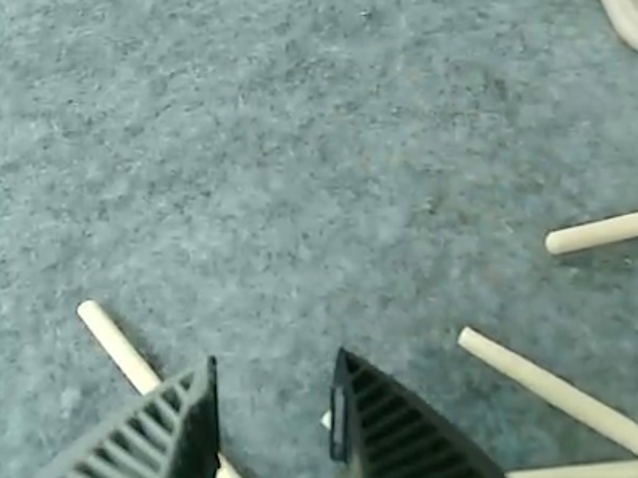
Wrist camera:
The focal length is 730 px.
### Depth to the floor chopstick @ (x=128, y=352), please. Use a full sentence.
The floor chopstick @ (x=128, y=352) has a depth from the camera of 16.0 centimeters.

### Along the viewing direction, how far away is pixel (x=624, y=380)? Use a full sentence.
The camera's distance to pixel (x=624, y=380) comes out to 15.4 centimeters.

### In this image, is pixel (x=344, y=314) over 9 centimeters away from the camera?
yes

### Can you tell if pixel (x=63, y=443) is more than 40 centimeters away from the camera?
no

